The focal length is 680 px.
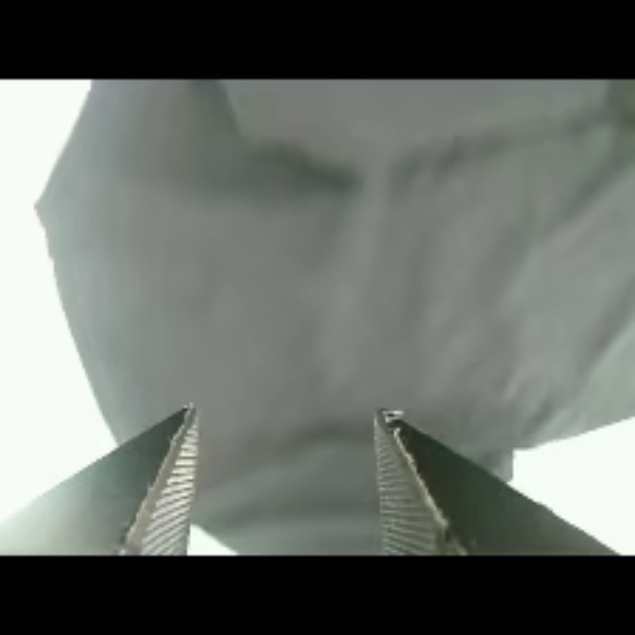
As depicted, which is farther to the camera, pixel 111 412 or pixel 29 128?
pixel 111 412

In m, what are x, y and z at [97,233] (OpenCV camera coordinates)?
(-0.074, -0.036, 0.256)

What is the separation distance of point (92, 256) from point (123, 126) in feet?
0.17

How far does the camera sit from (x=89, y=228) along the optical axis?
253mm

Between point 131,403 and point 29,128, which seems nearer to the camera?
point 29,128

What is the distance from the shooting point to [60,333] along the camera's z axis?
274 mm

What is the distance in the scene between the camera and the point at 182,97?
9.35 inches

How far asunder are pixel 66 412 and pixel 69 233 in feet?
0.29

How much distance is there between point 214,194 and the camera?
26.7cm

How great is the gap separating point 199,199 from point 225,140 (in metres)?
0.03

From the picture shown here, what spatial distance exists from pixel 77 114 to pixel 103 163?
0.02 metres

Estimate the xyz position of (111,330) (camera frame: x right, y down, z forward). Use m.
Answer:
(-0.076, 0.001, 0.283)

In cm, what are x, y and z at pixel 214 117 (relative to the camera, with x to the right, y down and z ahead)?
(-2.9, -7.6, 24.6)

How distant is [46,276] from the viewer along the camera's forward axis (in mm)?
257

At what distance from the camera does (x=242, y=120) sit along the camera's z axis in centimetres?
25.0

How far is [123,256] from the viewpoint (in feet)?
0.87

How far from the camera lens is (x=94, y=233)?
0.26 meters

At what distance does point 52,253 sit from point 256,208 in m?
0.08

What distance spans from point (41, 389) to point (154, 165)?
10.8cm

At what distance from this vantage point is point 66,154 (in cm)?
23.3
